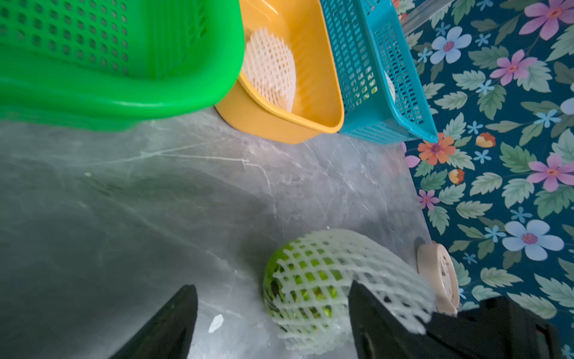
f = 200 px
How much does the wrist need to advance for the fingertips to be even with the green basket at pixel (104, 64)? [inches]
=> 4.5 inches
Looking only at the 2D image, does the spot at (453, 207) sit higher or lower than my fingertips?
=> higher
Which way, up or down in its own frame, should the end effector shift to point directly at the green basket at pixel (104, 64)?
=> up
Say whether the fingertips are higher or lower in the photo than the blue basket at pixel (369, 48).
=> lower
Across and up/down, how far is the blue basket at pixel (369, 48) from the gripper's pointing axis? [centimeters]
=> right by 13.2 centimeters, up by 11.7 centimeters
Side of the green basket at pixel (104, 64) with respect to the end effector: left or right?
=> left
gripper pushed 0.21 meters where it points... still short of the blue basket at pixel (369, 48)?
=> yes
